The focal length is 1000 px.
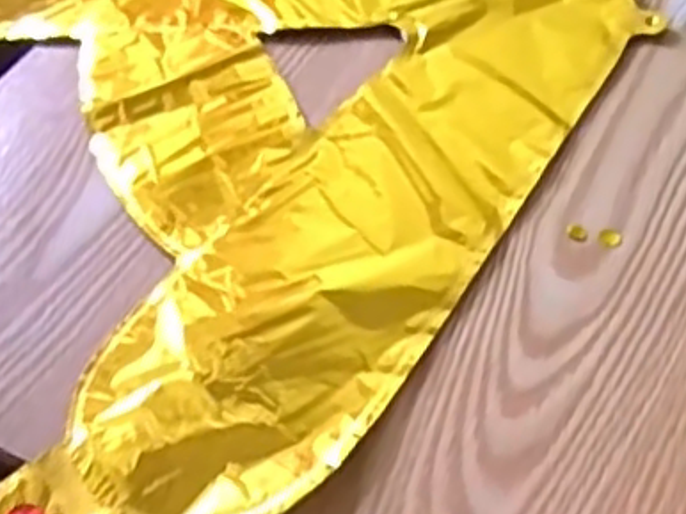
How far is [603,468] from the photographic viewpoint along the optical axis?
1.191 feet

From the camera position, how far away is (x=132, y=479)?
0.362m

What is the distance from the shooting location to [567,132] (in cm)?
46.0

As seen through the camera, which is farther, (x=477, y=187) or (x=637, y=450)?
(x=477, y=187)

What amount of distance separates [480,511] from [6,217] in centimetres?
24.5

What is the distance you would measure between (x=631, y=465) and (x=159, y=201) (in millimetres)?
223

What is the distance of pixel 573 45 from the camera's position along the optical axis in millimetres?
493

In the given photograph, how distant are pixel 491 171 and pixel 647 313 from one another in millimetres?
94

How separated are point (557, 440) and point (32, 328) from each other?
0.695ft

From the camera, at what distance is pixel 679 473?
14.16 inches

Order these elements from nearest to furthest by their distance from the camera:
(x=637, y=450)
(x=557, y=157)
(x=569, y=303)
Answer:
(x=637, y=450)
(x=569, y=303)
(x=557, y=157)

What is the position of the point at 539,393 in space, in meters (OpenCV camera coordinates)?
(0.073, 0.050, 0.383)

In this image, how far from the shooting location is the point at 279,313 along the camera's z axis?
40.4 cm

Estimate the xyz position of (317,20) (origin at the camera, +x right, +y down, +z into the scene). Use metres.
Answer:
(-0.014, -0.126, 0.525)

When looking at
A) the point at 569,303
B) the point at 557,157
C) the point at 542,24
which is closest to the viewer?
the point at 569,303

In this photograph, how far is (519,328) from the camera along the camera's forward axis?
1.311 ft

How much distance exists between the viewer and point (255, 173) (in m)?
0.455

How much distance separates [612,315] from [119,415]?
0.193m

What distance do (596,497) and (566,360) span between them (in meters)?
0.055

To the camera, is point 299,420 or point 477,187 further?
point 477,187

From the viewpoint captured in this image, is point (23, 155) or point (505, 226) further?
point (23, 155)

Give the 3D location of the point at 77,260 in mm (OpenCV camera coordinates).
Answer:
(-114, 1, 435)

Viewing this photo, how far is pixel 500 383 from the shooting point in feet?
1.267
